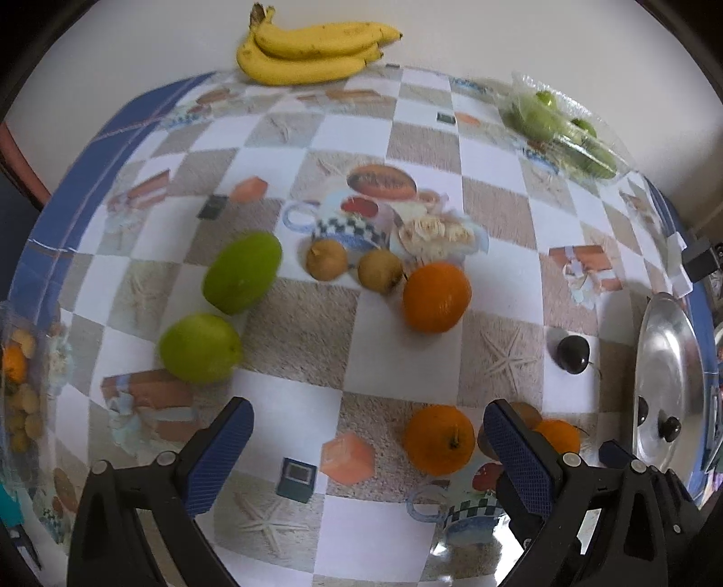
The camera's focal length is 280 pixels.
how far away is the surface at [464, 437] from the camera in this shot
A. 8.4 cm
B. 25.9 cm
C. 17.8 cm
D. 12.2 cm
D

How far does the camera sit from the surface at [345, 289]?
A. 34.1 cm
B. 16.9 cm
B

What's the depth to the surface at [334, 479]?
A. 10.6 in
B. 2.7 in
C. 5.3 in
C

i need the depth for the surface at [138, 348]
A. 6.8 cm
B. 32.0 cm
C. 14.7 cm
C

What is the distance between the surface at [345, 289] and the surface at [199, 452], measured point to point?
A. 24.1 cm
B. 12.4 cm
B

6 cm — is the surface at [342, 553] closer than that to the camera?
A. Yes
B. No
B

